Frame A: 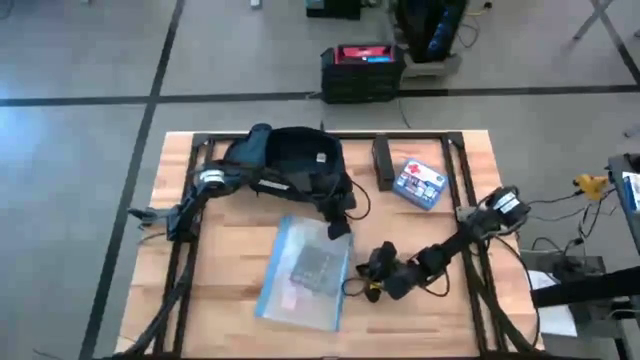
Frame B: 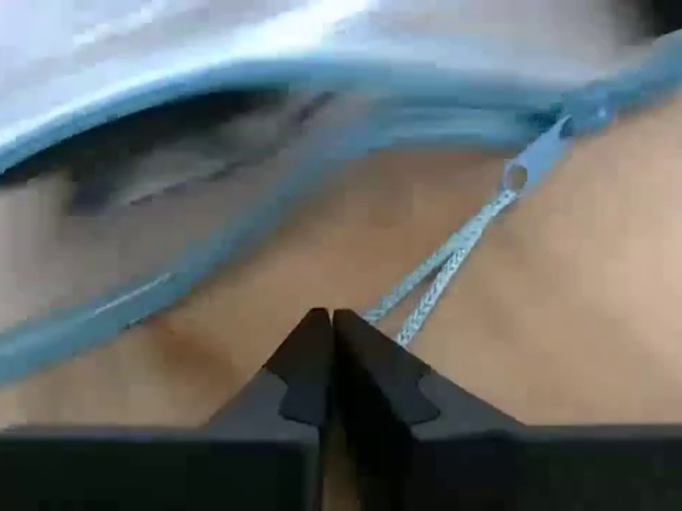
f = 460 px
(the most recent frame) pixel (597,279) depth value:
10.3 cm.
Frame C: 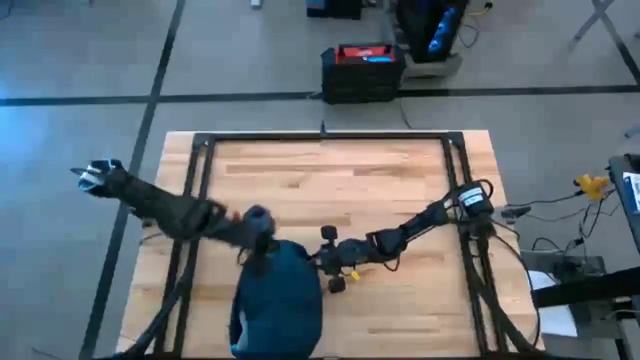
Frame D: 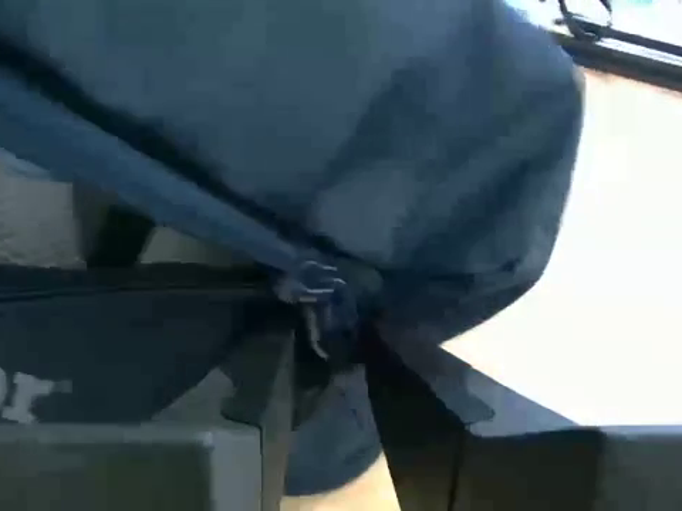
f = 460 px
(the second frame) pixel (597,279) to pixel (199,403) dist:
9.5 cm.
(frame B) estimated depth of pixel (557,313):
10.1 cm.
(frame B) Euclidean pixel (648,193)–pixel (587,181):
1.2 cm.
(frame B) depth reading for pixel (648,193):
10.9 cm.
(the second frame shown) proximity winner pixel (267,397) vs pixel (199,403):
Pixel (267,397).
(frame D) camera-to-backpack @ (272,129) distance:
8.4 cm.
